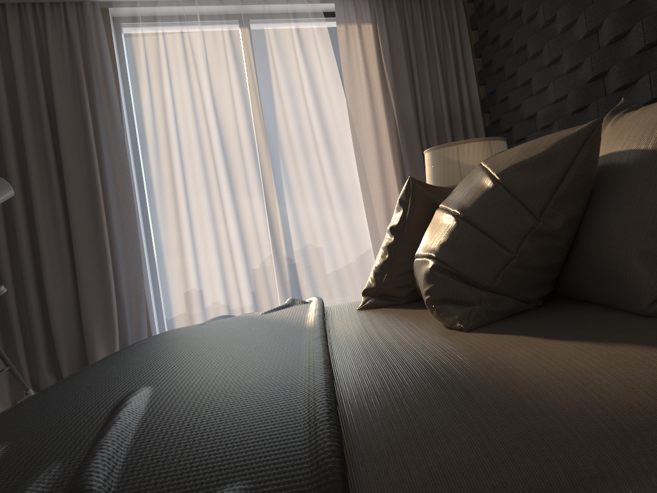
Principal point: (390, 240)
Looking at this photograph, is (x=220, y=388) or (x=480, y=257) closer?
(x=220, y=388)

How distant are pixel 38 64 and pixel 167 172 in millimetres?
939

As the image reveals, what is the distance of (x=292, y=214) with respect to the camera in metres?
3.84

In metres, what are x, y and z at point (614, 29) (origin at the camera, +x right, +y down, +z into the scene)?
(0.90, -0.85, 2.27)

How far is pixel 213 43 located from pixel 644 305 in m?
3.41

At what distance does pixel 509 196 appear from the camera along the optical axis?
4.01ft

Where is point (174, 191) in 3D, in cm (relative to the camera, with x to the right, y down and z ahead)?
(-138, -32, 361)

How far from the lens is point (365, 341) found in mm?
1212

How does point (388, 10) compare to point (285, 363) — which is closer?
point (285, 363)

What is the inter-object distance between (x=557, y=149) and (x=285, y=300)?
290 centimetres

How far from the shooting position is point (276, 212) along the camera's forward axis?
3.74 meters

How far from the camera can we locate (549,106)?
300 centimetres

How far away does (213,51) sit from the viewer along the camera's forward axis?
3672 millimetres

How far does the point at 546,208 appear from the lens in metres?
1.20

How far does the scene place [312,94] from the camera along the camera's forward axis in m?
3.91

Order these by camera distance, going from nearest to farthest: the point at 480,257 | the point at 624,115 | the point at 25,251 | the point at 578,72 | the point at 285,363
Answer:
the point at 285,363 → the point at 480,257 → the point at 624,115 → the point at 578,72 → the point at 25,251

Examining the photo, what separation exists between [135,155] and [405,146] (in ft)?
5.85

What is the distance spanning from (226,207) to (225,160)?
308 mm

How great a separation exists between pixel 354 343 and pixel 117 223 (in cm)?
275

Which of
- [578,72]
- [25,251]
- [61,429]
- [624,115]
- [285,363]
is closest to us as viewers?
[61,429]

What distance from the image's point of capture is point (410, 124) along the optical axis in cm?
400

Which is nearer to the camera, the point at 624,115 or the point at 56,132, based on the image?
the point at 624,115

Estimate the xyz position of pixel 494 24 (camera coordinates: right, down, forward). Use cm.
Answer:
(66, -139, 361)
